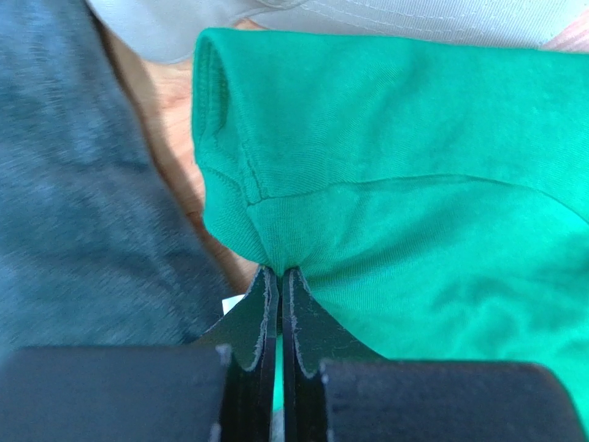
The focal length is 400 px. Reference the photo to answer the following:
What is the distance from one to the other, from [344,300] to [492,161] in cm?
9.4

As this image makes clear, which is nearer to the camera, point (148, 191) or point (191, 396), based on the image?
point (191, 396)

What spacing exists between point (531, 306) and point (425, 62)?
0.129 metres

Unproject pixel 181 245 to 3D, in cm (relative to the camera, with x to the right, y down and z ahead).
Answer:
(-6.6, 1.4, 23.0)

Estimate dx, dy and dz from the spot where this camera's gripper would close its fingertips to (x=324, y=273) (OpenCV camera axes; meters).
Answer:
(0.018, 0.003, 0.028)

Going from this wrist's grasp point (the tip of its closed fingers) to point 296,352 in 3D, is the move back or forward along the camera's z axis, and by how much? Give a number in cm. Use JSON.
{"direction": "back", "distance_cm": 7.5}

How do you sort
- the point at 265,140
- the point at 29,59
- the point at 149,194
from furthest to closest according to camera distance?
the point at 149,194 → the point at 29,59 → the point at 265,140

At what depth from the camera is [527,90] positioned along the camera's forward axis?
0.594 feet

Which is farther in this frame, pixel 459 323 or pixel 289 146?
pixel 459 323

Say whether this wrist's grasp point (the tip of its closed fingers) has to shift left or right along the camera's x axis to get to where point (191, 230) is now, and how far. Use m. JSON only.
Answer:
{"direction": "left", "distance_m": 0.059}

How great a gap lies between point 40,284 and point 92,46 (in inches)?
4.96

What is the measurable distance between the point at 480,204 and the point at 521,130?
0.038 metres

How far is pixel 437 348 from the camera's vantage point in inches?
7.98

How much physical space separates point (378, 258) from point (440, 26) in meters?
0.121

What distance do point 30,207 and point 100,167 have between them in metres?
0.040

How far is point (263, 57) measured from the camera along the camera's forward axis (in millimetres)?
155

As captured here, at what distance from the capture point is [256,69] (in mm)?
154

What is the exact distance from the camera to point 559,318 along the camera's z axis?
198 millimetres

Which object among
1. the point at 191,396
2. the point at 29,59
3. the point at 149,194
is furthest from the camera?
the point at 149,194

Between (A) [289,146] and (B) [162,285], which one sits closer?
(A) [289,146]

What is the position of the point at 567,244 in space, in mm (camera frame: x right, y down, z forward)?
(132, 11, 195)

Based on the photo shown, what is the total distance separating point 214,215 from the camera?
0.159m

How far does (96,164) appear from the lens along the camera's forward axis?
0.672 feet

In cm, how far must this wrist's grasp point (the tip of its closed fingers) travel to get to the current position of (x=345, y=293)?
4.4

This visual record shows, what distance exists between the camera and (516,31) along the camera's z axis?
193 millimetres

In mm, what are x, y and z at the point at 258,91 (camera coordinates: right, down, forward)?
(-14, -50, 154)

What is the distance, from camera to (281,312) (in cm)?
10.1
